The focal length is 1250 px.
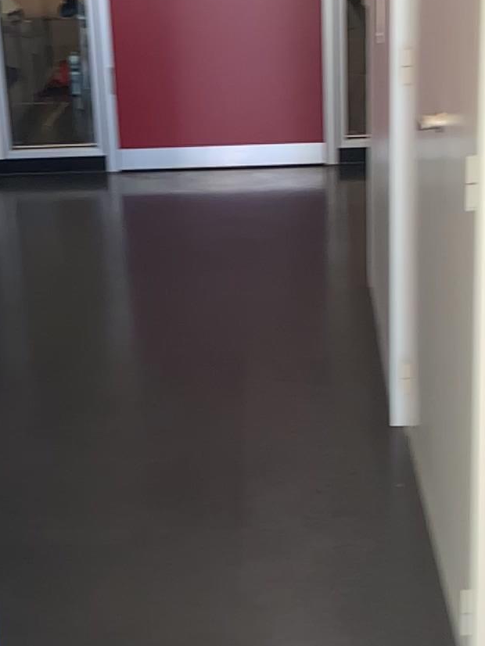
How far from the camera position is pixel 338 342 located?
3767 millimetres

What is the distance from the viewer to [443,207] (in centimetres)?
228

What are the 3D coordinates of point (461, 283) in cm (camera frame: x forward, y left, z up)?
(206, -36, 7)

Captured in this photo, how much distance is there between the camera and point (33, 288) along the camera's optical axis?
420 centimetres

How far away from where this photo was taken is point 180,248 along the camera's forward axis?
4.54m

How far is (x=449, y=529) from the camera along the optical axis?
2.40 meters

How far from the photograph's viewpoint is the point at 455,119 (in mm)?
2072

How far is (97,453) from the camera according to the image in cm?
319

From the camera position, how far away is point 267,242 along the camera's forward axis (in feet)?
15.0

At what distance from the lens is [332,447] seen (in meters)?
3.18
